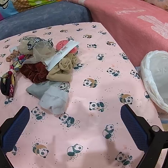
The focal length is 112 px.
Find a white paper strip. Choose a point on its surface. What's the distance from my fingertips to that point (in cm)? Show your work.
Where the fingertips would meet: pixel (74, 102), depth: about 13.1 cm
White paper strip: pixel (63, 55), depth: about 29.9 cm
Ahead = object depth - fingertip depth = 29.9 - 13.1 = 16.8 cm
Right of the fingertips: about -2.9 cm
Down from the fingertips: about -8.3 cm
Straight-line distance = sqrt(ahead^2 + right^2 + down^2) = sqrt(16.8^2 + (-2.9)^2 + (-8.3)^2) = 19.0 cm
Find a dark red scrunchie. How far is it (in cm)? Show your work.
Location: (34, 71)
Opposite edges: (33, 63), (35, 83)
Span in pixels = sqrt((35 - 33)^2 + (83 - 63)^2) = 20 px
True span: about 5.5 cm
Distance = focal length * true span / span in pixels = 112 * 5.5 / 20 = 30.8 cm
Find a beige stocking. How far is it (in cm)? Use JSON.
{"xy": [63, 68], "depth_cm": 28.1}
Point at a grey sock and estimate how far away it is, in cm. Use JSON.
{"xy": [54, 98], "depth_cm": 22.7}
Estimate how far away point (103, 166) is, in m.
0.157
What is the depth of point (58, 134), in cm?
21.3
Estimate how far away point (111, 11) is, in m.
0.555
